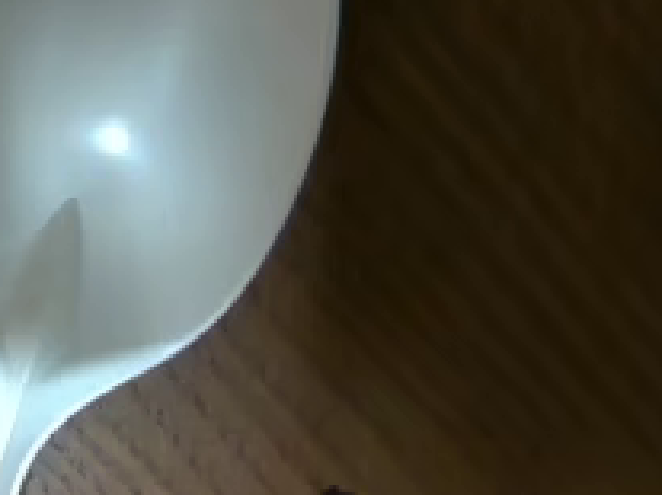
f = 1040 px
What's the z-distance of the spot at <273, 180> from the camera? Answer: 99 millimetres
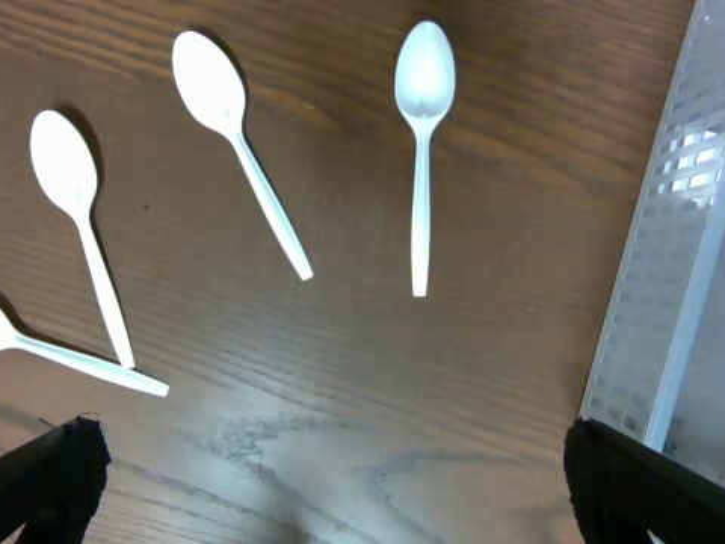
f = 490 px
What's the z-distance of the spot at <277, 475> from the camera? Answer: 319 millimetres
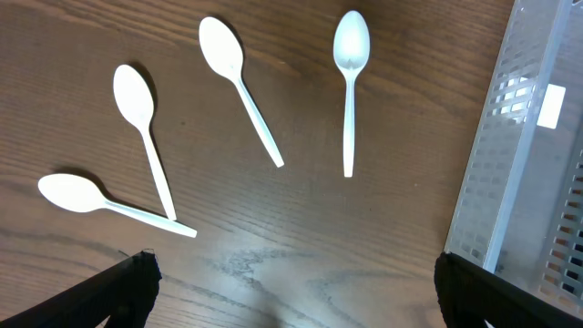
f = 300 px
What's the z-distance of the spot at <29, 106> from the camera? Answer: 316 millimetres
